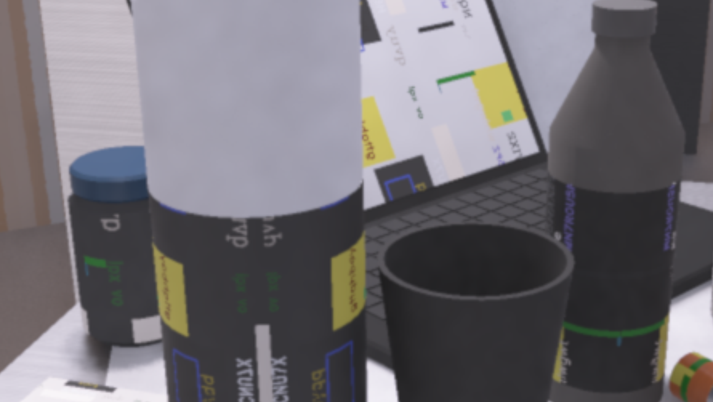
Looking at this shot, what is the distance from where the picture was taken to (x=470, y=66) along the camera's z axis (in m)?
0.920

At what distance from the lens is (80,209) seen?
0.660 m

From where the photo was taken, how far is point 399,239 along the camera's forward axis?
54.9 cm

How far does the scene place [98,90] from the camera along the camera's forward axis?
6.969 feet

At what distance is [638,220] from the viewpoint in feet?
1.852

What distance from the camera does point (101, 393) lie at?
58.5cm

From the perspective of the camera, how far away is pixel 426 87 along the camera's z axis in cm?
88.9

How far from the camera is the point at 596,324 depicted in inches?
23.04

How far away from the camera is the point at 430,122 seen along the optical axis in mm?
883
